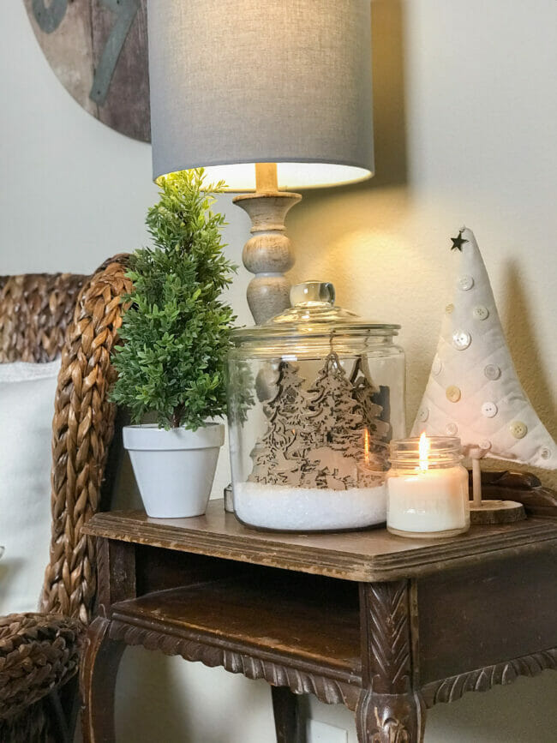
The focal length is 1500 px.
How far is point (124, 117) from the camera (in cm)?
212.9
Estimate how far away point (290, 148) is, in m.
1.566
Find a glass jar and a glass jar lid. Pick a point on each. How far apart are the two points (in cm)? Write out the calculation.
Glass jar: pixel (314, 416), depth: about 148.6 cm
Glass jar lid: pixel (313, 319), depth: about 153.1 cm
Offset across the image: about 9.9 cm
Depth offset = 153.1 - 148.6 = 4.5 cm
Straight-line distance = sqrt(offset across the image^2 + depth offset^2) = sqrt(9.9^2 + 4.5^2) = 10.9 cm
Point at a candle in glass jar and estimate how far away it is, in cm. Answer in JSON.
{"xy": [428, 488], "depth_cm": 139.5}
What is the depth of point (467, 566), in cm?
137.5
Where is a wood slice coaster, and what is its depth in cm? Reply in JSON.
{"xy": [497, 512], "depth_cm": 148.6}
